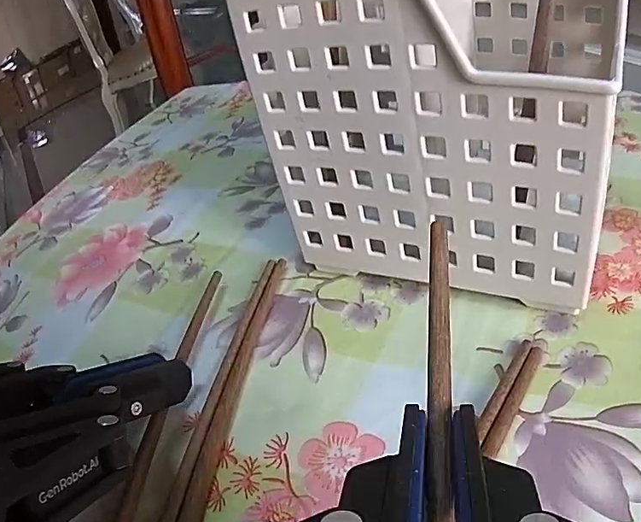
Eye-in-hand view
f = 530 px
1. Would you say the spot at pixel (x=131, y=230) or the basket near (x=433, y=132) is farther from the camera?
The spot at pixel (x=131, y=230)
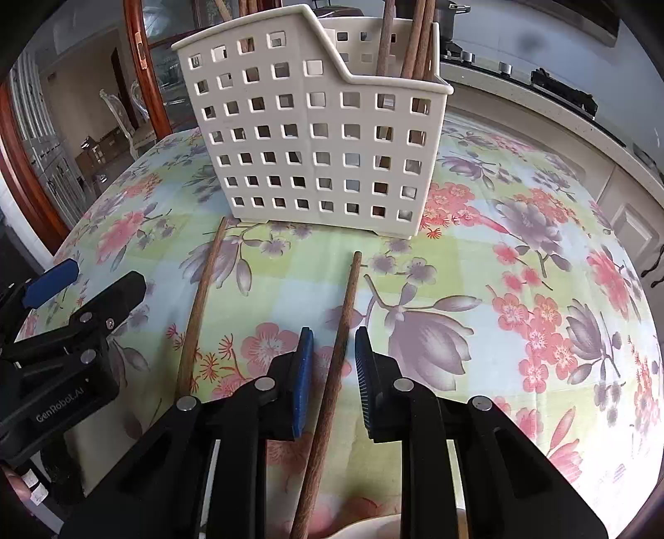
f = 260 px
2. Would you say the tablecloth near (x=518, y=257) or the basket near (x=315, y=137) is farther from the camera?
The tablecloth
